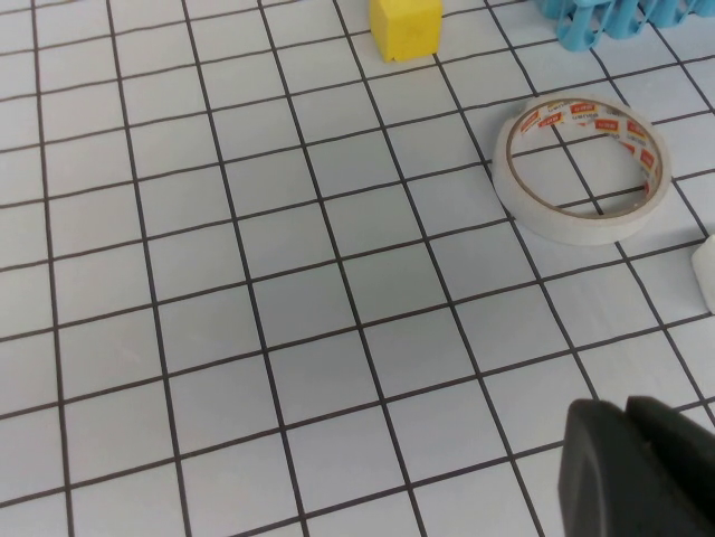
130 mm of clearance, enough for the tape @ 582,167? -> Yes.
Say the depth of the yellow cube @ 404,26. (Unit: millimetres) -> Roughly 435 mm.
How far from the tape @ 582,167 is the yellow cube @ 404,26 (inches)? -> Estimated: 5.6 in.
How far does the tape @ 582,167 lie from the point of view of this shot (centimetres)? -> Maybe 41.2 cm.
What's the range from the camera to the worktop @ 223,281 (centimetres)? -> The camera is 37.3 cm from the worktop @ 223,281.
